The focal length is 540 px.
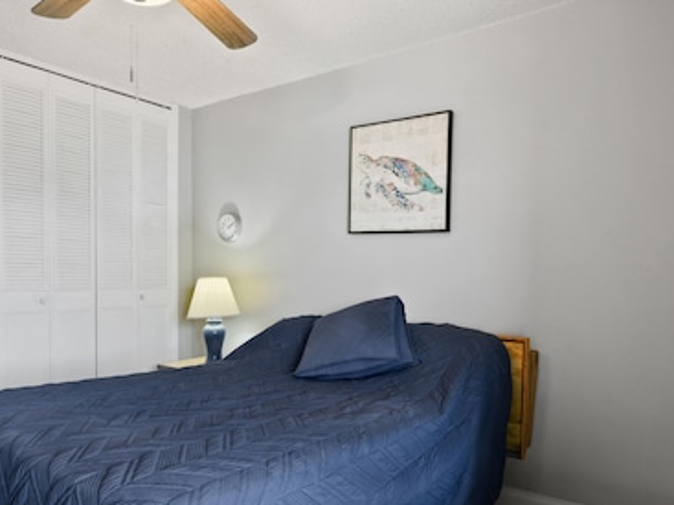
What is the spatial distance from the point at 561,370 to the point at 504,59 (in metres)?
1.52

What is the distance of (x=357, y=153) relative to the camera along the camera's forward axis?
3.17 m

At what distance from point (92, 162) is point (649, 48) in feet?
10.0

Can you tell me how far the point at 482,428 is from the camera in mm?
2164

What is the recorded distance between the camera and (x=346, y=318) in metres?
2.65

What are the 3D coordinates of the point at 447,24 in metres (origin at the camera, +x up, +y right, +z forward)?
(1.11, 0.54, 2.79)

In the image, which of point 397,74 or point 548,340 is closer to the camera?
point 548,340

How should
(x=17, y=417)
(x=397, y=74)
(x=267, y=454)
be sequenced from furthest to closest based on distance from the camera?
(x=397, y=74), (x=17, y=417), (x=267, y=454)

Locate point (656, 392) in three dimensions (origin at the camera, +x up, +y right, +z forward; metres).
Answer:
(-0.59, 1.34, 2.25)

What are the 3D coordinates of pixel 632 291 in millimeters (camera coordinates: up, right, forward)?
(-173, 1266, 2333)

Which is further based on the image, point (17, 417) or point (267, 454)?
point (17, 417)

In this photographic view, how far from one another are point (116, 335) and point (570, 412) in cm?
277

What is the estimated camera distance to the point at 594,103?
2.49m

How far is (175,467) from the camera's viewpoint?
1263mm

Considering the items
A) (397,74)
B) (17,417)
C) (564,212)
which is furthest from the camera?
(397,74)

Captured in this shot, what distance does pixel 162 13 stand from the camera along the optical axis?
2.69 metres

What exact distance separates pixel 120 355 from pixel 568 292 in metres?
2.78

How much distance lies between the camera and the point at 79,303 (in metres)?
3.34

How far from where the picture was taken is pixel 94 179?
345 centimetres

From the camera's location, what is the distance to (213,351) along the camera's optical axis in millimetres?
3370

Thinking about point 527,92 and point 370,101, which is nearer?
point 527,92

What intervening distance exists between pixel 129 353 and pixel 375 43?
8.19ft

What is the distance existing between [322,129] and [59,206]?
166 cm
